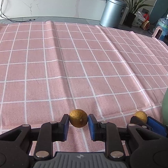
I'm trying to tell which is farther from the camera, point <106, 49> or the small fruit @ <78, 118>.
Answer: point <106, 49>
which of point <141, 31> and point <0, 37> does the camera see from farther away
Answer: point <141, 31>
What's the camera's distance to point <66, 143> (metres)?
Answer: 0.157 m
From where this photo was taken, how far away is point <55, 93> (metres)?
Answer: 0.204 m
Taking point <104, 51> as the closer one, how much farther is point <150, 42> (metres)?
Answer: 0.165 m
